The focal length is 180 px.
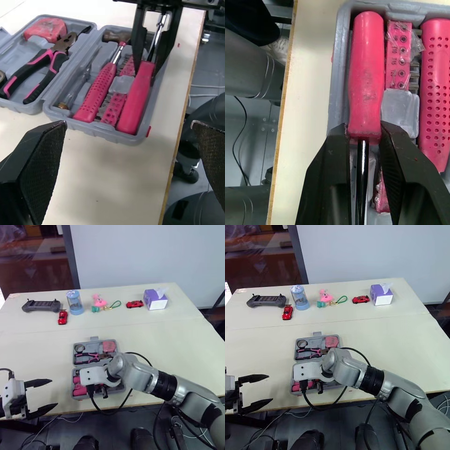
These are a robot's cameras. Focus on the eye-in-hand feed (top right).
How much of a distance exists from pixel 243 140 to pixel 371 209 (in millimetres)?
851

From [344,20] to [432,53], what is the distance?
0.062 meters

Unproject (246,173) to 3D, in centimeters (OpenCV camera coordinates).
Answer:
(-40.6, 27.2, 83.6)

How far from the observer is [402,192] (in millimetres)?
59

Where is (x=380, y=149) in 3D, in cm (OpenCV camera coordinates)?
(2.1, 1.8, 8.9)

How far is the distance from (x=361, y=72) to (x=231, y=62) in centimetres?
21.4

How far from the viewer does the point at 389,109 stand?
11.5 centimetres

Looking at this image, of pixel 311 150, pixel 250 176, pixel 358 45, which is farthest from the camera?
pixel 250 176

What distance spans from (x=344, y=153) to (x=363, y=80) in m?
0.044

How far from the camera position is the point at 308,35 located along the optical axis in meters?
0.141

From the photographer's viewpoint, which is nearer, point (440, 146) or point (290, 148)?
point (440, 146)

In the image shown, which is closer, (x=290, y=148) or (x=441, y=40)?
(x=441, y=40)

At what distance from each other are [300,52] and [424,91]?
0.094m

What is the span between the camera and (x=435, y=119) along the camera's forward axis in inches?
4.52

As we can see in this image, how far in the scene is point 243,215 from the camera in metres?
0.299

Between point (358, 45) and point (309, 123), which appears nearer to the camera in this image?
point (358, 45)

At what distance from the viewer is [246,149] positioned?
0.838 metres

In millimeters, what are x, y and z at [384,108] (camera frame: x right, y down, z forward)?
(30, -2, 115)

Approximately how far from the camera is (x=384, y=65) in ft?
0.353

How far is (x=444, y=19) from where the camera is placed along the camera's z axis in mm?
117

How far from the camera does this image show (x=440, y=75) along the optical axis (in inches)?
4.58

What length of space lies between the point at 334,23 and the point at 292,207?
140 millimetres

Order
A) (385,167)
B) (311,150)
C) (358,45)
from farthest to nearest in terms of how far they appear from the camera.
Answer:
(311,150), (358,45), (385,167)
